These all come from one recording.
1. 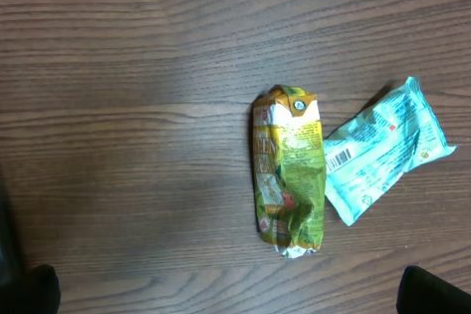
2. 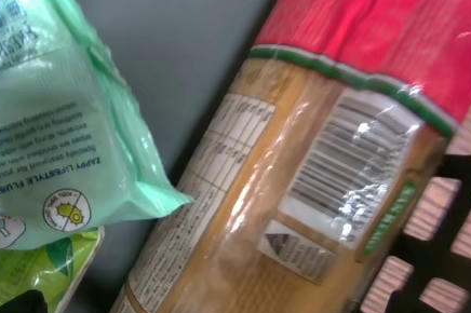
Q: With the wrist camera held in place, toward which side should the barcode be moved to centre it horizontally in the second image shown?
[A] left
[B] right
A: A
